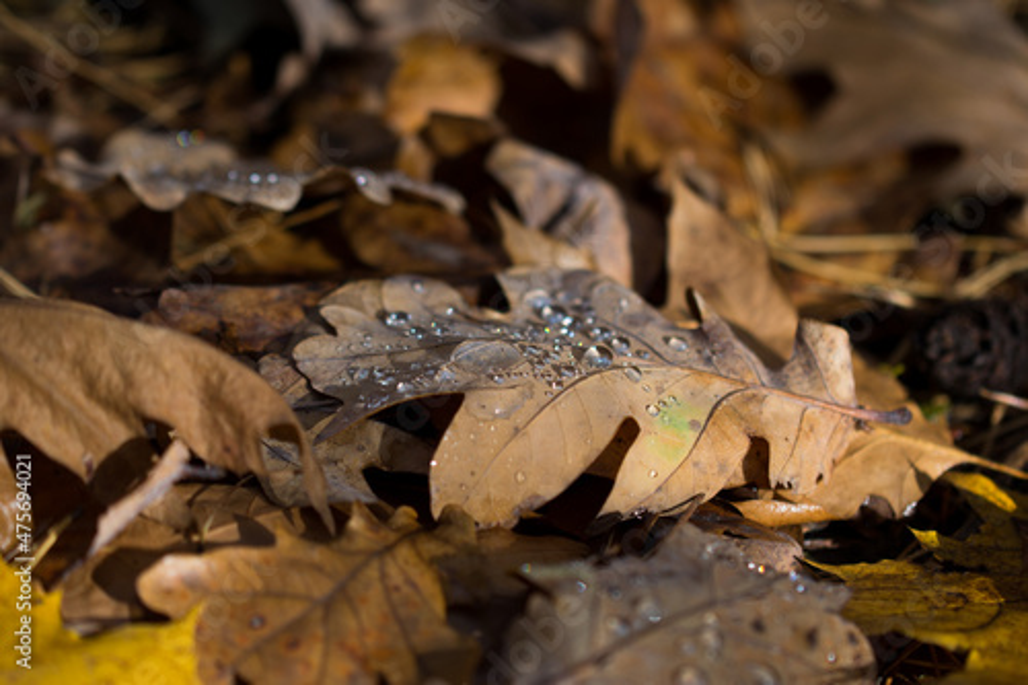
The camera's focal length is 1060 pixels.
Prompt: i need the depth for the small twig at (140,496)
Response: About 17.7 cm

